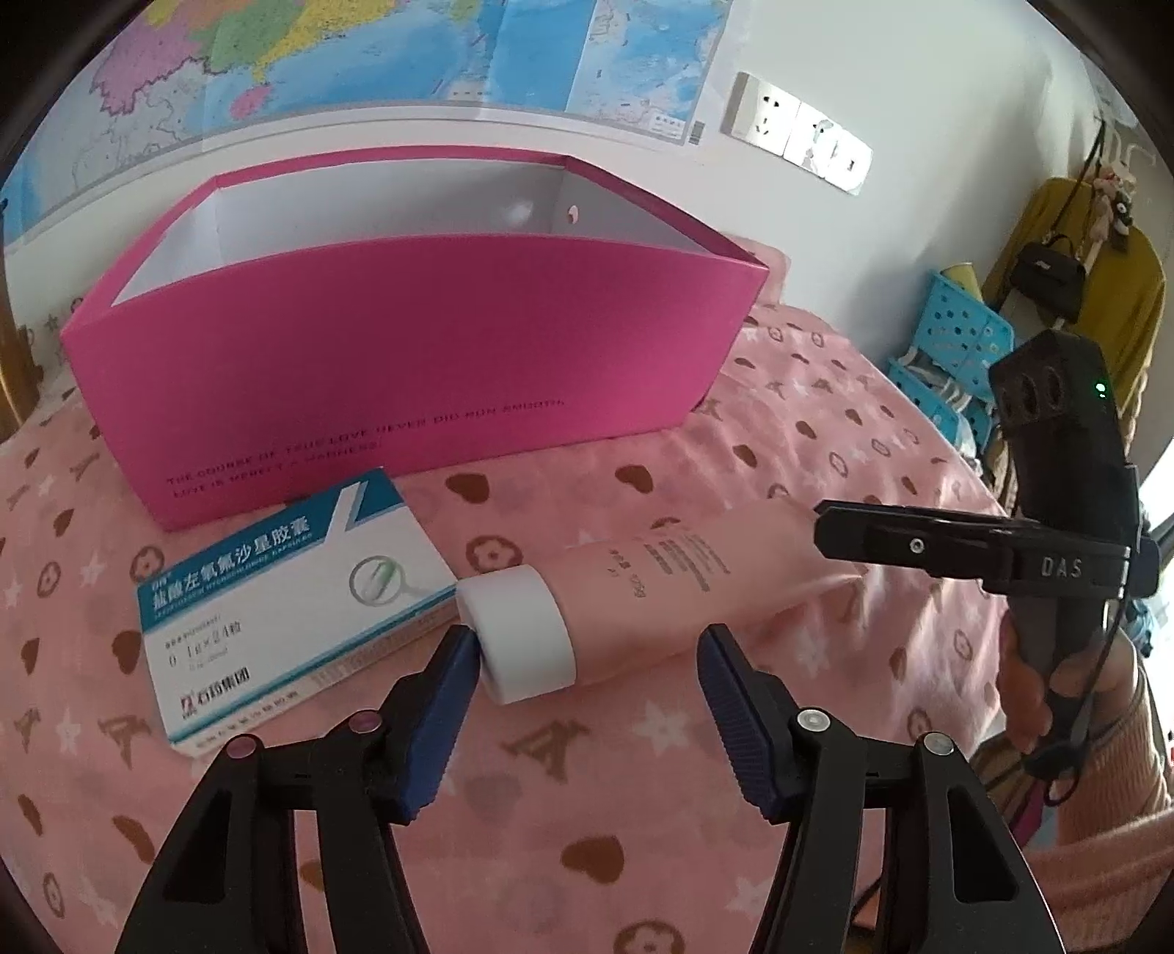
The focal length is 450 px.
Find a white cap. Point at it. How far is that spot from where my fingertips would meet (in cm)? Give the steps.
Where the fingertips would meet: at (588, 633), depth ≈ 13.1 cm
White cap: at (527, 654), depth ≈ 11.0 cm
Ahead = object depth - fingertip depth = 11.0 - 13.1 = -2.1 cm
Right of the fingertips ≈ -1.5 cm
Down from the fingertips ≈ 0.0 cm
Straight-line distance = √(ahead² + right² + down²) = √((-2.1)² + (-1.5)² + 0.0²) = 2.6 cm
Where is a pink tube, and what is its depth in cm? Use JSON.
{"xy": [588, 614], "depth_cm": 11.7}
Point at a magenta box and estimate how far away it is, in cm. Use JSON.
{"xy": [320, 319], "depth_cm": 11.3}
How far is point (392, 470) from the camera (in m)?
0.181
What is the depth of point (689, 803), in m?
0.125
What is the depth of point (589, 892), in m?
0.100
